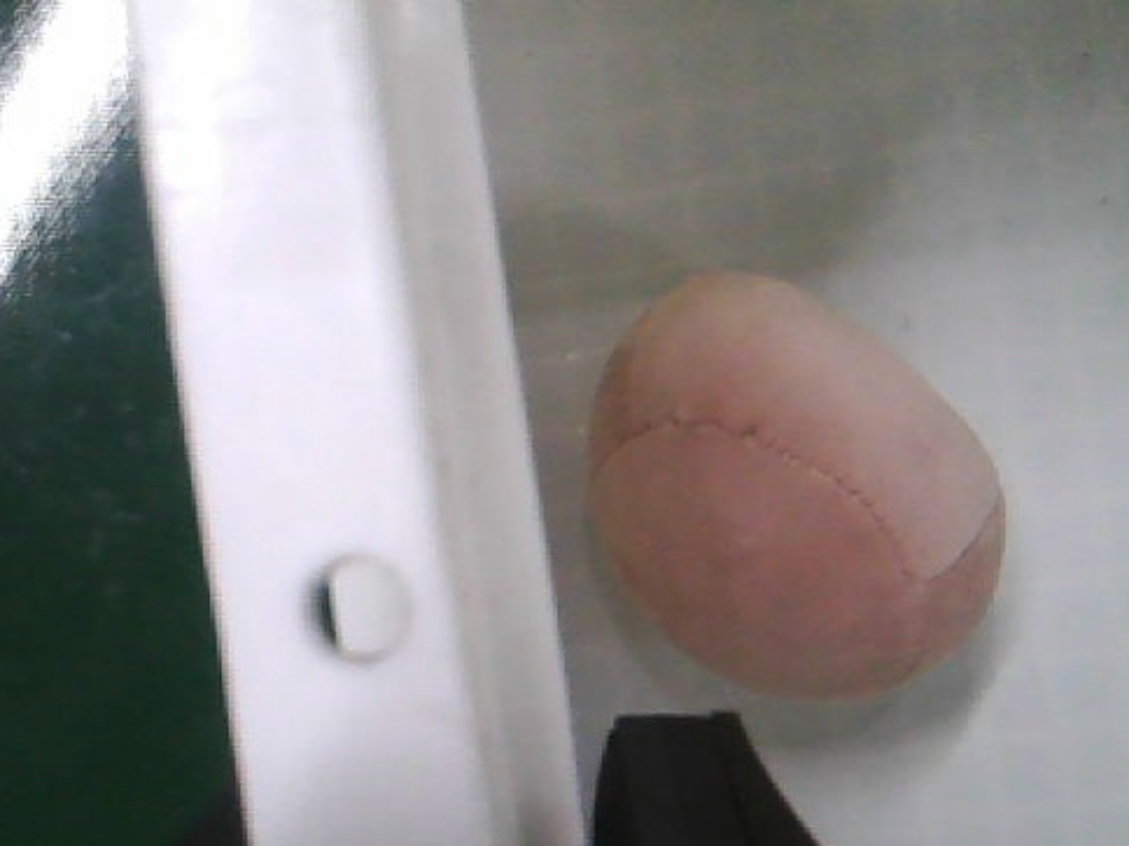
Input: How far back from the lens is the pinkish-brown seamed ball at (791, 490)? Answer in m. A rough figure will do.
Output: 0.21 m
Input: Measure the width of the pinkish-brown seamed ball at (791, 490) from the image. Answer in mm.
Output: 87 mm
